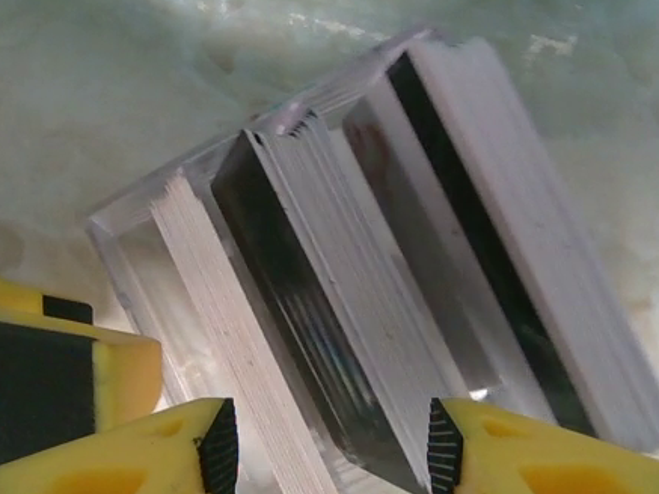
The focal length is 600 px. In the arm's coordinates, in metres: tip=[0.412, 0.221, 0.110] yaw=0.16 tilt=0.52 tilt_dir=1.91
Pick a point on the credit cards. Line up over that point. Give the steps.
Credit cards: pixel (346, 303)
Where the gripper would land: (348, 381)
Error right in the image: about 0.000 m
Error up in the image: about 0.017 m
Image right, in the arm's axes = (cos(yaw), sin(yaw)) = (cos(0.16), sin(0.16)) = (0.987, 0.159)
Image up, in the arm's axes = (-sin(yaw), cos(yaw)) = (-0.159, 0.987)
Move = error right * image right + error up * image up = 0.000 * (0.987, 0.159) + 0.017 * (-0.159, 0.987) = (-0.003, 0.017) m
New position = tip + move = (0.412, 0.221) + (-0.003, 0.017) = (0.409, 0.238) m
Distance to move = sqrt((-0.003)^2 + 0.017^2) = 0.017 m
Lined up to begin with (within 0.02 m)? 0.017 < 0.02, so yes
